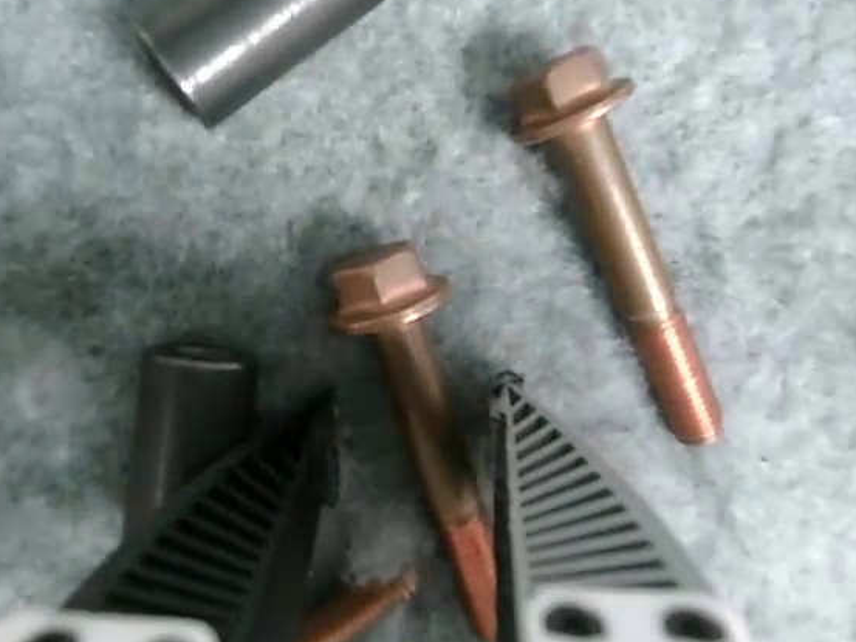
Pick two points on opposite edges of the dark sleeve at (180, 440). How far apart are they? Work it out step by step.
Actual size: about 1.5 cm
Opposite edges: (132, 435), (232, 447)
Apparent size = sqrt((232 - 132)^2 + (447 - 435)^2) = 101 px
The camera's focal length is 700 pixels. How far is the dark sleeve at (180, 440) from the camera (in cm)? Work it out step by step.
Depth = focal length * actual size / apparent size = 700 * 1.5 / 101 = 10.4 cm
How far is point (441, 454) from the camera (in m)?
0.116
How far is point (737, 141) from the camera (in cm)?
13.0
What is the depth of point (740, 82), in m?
0.129
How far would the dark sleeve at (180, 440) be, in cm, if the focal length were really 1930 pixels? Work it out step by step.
Depth = focal length * actual size / apparent size = 1930 * 1.5 / 101 = 28.7 cm
